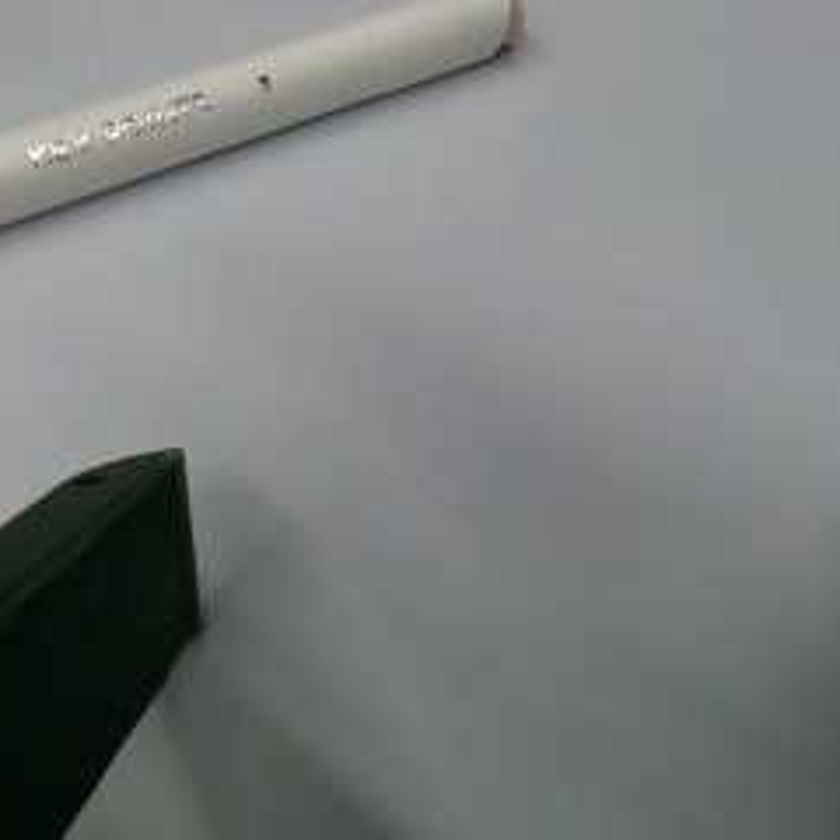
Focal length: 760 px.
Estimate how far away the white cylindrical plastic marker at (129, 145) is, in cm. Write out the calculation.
Actual size: about 1.3 cm
Opposite edges: (114, 98), (140, 178)
Apparent size = sqrt((140 - 114)^2 + (178 - 98)^2) = 84 px
Depth = focal length * actual size / apparent size = 760 * 1.3 / 84 = 11.8 cm
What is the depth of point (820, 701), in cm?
9.1
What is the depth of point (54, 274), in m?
0.12
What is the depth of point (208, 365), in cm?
11.1
